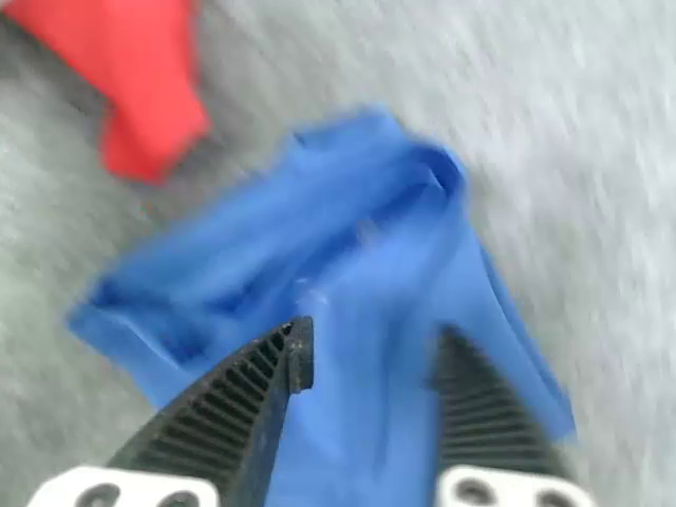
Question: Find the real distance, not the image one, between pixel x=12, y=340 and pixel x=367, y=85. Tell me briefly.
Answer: The straight-line distance between pixel x=12, y=340 and pixel x=367, y=85 is 17.7 cm.

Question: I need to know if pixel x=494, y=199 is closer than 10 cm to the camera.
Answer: no

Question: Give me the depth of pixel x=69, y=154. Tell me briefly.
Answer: Seen from the camera, pixel x=69, y=154 lies at a depth of 18.5 cm.

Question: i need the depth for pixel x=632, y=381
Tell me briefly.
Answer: Along the camera's viewing axis, pixel x=632, y=381 is 23.5 cm out.

